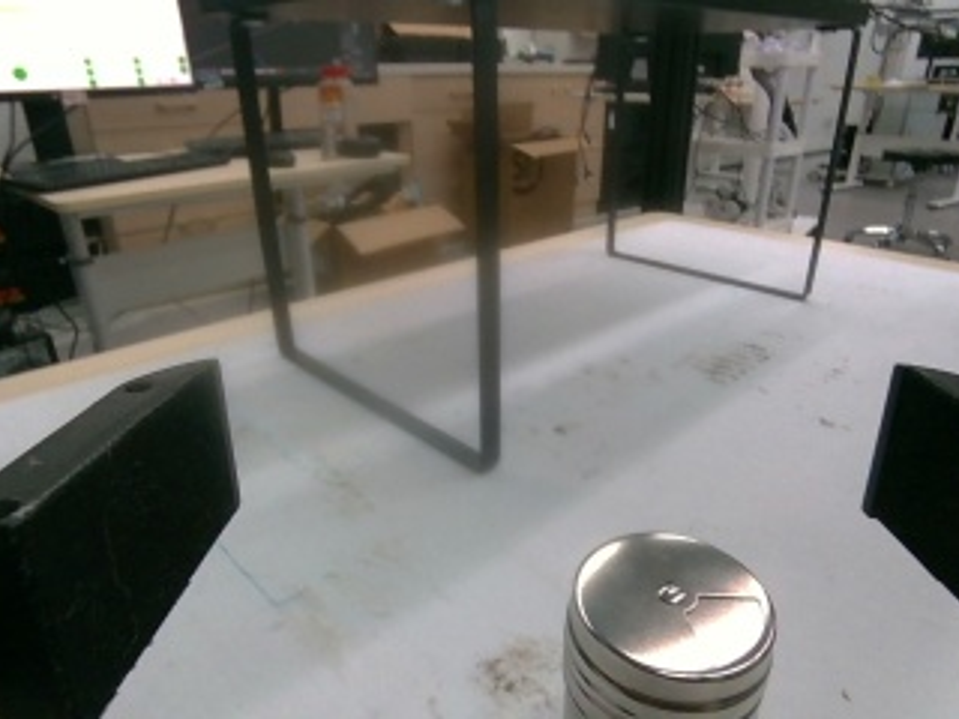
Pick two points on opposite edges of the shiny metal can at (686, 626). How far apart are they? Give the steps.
Physical size ~ 4.0 cm
Opposite edges: (567, 626), (774, 626)
Apparent size = 774 - 567 = 207 px
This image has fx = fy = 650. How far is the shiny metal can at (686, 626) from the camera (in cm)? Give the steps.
Depth = focal length * physical size / apparent size = 650 * 4.0 / 207 = 12.6 cm
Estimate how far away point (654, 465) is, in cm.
31.5
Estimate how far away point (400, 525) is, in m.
0.28
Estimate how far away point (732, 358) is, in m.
0.43
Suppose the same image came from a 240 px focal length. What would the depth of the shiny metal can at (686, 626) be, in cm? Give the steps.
Depth = focal length * physical size / apparent size = 240 * 4.0 / 207 = 4.6 cm
